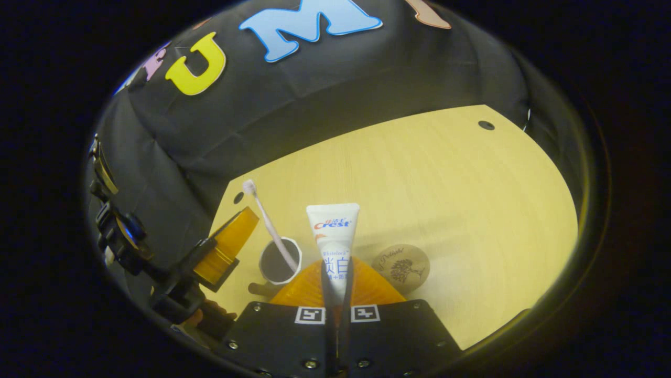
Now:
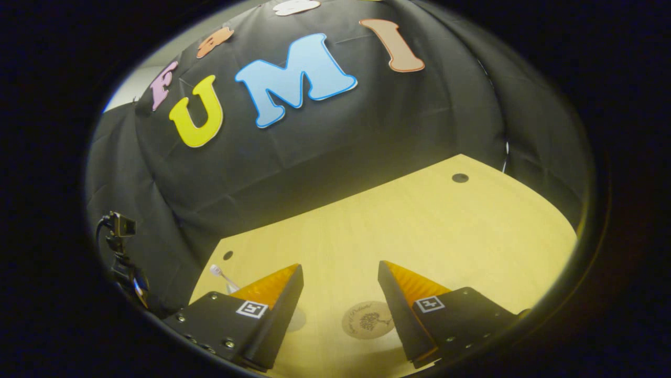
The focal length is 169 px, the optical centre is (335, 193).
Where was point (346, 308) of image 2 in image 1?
[374, 248]
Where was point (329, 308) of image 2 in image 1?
[356, 249]
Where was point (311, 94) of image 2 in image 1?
[329, 30]
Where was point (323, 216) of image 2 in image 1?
[342, 148]
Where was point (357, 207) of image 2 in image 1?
[380, 140]
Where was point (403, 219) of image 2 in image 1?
[430, 156]
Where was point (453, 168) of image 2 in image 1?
[478, 115]
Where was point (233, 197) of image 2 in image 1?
[241, 136]
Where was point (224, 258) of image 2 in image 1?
[235, 202]
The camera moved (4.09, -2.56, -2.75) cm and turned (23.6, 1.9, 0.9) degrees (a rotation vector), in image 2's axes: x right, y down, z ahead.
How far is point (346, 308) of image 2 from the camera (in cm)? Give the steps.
Same point in image 1: (374, 248)
Lens distortion: too large to triangulate
Depth: about 22.9 cm
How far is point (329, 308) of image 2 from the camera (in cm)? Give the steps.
Same point in image 1: (356, 249)
Lens distortion: too large to triangulate
Depth: about 23.8 cm
